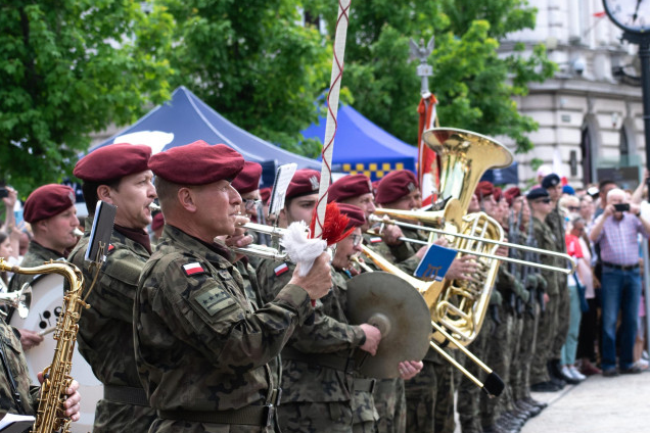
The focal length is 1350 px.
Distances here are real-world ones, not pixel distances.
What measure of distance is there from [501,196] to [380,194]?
521 centimetres

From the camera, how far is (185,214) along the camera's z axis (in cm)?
496

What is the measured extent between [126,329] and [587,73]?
115 ft

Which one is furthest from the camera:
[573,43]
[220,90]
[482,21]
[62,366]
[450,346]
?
[573,43]

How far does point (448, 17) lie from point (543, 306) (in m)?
16.7

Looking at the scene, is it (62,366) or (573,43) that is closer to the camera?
(62,366)

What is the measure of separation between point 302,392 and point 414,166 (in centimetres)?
1116

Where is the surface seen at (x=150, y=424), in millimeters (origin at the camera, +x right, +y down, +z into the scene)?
(-704, 841, 5458)

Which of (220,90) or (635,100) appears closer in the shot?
(220,90)

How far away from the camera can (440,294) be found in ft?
30.1

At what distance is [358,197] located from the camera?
304 inches

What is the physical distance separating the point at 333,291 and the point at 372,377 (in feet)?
1.57

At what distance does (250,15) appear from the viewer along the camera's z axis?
67.8ft

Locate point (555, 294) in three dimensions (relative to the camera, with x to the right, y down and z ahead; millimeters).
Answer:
(2645, 898, 15530)

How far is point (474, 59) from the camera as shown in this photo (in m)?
30.3

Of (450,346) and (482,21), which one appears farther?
(482,21)

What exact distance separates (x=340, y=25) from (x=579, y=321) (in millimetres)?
13187

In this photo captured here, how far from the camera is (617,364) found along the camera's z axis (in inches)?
691

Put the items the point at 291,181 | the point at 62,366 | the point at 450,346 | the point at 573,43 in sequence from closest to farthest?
the point at 62,366 < the point at 291,181 < the point at 450,346 < the point at 573,43

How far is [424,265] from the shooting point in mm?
7896

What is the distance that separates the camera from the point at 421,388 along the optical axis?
8.43 meters

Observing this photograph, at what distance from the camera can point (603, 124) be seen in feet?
131

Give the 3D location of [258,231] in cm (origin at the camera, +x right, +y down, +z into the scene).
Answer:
(-26, 6, 526)
